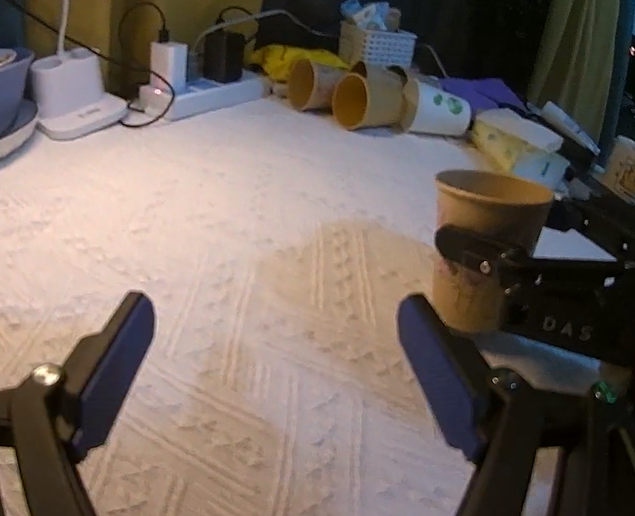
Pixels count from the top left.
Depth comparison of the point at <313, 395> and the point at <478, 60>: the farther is the point at <478, 60>.
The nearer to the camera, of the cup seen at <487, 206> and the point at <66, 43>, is the cup seen at <487, 206>.
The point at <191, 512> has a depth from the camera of 12.2 centimetres.
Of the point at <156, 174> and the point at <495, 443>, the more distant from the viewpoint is the point at <156, 174>.
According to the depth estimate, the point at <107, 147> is 32.2 centimetres from the camera.
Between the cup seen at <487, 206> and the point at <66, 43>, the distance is 44.8 centimetres.
